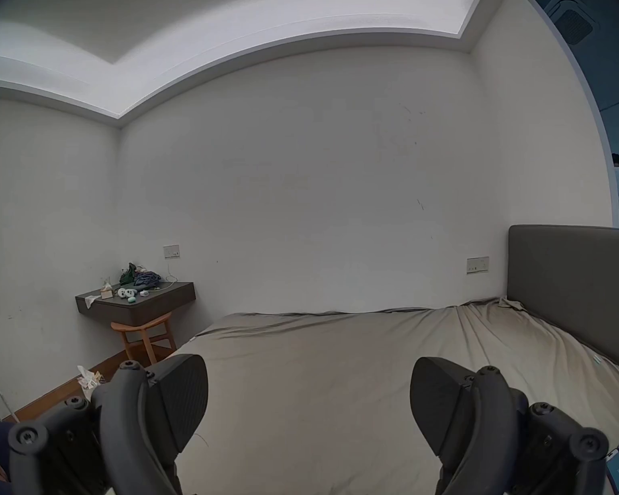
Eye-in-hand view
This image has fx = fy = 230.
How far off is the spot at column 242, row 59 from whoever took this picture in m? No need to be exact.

Around 1.3 meters.

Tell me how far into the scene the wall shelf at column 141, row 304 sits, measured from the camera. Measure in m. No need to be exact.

Approximately 1.1 meters.

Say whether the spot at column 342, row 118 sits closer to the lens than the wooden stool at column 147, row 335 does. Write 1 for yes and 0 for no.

0

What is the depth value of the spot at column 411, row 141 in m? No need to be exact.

Roughly 1.2 meters from the viewpoint.

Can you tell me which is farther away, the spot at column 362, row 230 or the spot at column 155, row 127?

Probably the spot at column 155, row 127.

